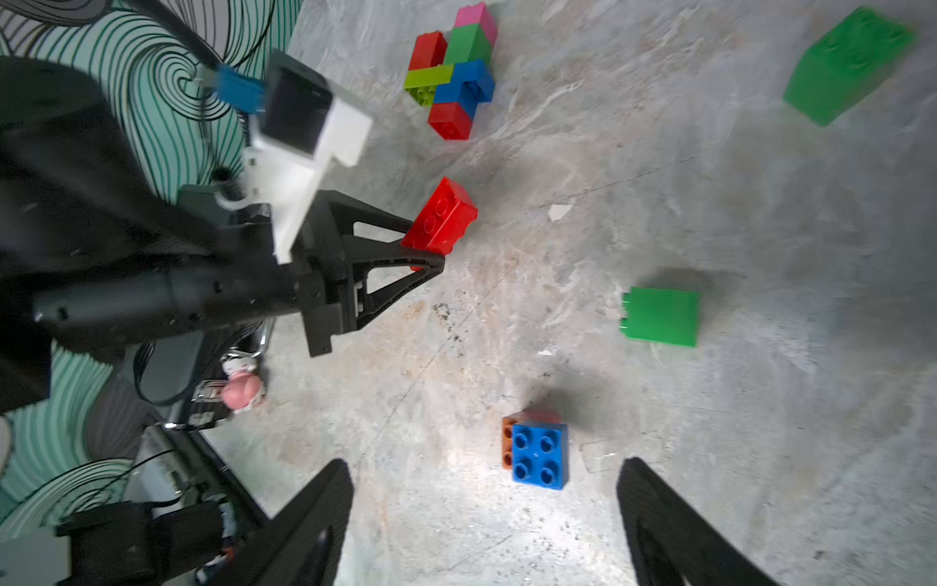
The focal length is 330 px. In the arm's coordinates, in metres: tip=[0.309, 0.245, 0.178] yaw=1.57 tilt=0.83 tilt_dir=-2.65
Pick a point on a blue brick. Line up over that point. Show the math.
Blue brick: at (538, 446)
Where the gripper would land: (587, 417)
Offset right in the image ≈ -0.019 m
Offset up in the image ≈ -0.011 m
Image right, in the arm's axes = (cos(yaw), sin(yaw)) = (cos(1.57), sin(1.57)) = (0.001, 1.000)
Image up, in the arm's axes = (-sin(yaw), cos(yaw)) = (-1.000, 0.001)
Move = offset right * image right + offset up * image up = -0.019 * (0.001, 1.000) + (-0.011) * (-1.000, 0.001) = (0.011, -0.019) m
Target = tip + move = (0.309, 0.245) + (0.011, -0.019) = (0.320, 0.226) m
Distance to move = sqrt(0.011^2 + (-0.019)^2) = 0.022 m
Lined up to begin with (within 0.02 m)? 0.022 >= 0.02, so no
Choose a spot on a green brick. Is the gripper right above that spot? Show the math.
Green brick: at (662, 310)
Where the gripper would land: (587, 417)
Offset right in the image ≈ 0.056 m
Offset up in the image ≈ 0.066 m
Image right, in the arm's axes = (cos(yaw), sin(yaw)) = (cos(1.57), sin(1.57)) = (0.001, 1.000)
Image up, in the arm's axes = (-sin(yaw), cos(yaw)) = (-1.000, 0.001)
Move = offset right * image right + offset up * image up = 0.056 * (0.001, 1.000) + 0.066 * (-1.000, 0.001) = (-0.066, 0.056) m
Target = tip + move = (0.309, 0.245) + (-0.066, 0.056) = (0.243, 0.301) m
Distance to move = sqrt((-0.066)^2 + 0.056^2) = 0.087 m
Lined up (within 0.02 m)? 0.087 >= 0.02, so no
